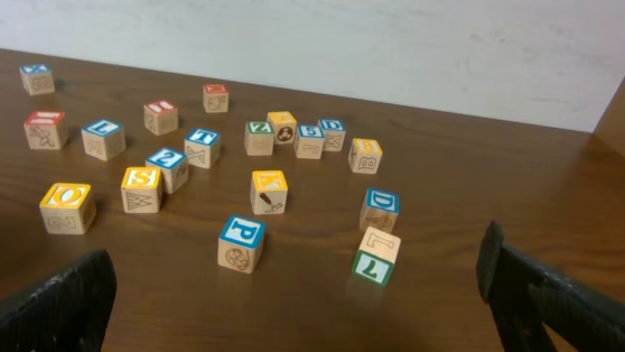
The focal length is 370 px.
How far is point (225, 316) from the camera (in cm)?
25.6
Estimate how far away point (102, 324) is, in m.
0.09
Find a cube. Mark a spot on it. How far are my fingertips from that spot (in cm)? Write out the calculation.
Where the fingertips would meet: at (293, 282), depth ≈ 9.5 cm
Cube: at (244, 230), depth ≈ 28.7 cm
Forward = object depth - fingertip depth = 28.7 - 9.5 = 19.2 cm
Right of the fingertips ≈ -3.9 cm
Down from the fingertips ≈ 3.0 cm
Total distance = sqrt(forward^2 + right^2 + down^2) = sqrt(19.2^2 + (-3.9)^2 + 3.0^2) = 19.8 cm
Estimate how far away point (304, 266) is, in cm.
30.4
